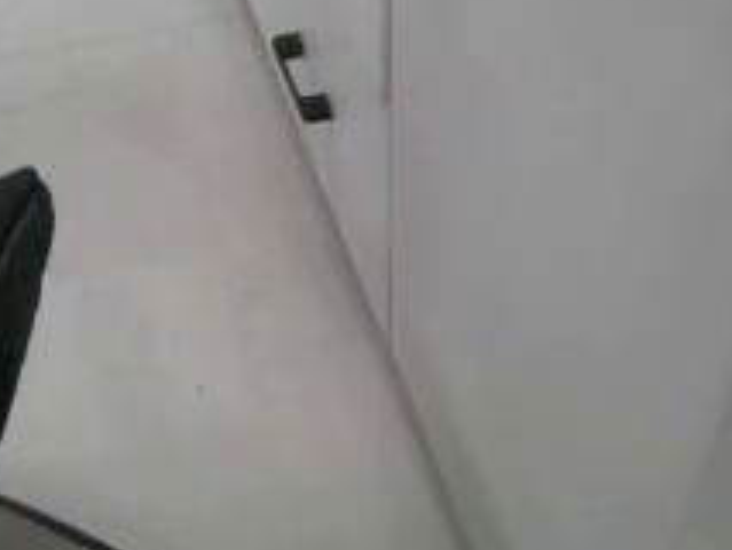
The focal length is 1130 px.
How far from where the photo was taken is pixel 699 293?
322 mm

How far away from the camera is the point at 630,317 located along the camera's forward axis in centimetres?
37.7

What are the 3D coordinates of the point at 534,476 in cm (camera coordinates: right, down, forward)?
(8.2, 10.0, 55.5)

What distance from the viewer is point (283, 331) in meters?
0.932

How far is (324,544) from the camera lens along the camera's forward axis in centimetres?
80.1

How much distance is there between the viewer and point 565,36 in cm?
37.3

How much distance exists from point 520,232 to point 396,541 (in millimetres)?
386

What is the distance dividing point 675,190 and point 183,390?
0.640m

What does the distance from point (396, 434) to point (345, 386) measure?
62mm

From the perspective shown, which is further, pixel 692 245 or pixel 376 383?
pixel 376 383

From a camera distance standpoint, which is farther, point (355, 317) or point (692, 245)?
point (355, 317)

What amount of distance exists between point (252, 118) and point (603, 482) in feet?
2.420

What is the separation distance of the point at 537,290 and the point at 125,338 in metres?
0.550

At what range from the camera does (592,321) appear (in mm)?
416

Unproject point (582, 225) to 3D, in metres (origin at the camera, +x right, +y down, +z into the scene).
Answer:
(0.078, -0.018, 0.403)

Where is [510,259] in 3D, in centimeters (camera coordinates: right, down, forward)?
(6.4, -0.6, 50.1)

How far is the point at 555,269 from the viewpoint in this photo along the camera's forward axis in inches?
17.57

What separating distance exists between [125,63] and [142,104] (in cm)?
7.5

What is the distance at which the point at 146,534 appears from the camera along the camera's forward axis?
821 millimetres

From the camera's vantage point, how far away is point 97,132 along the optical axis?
44.08 inches
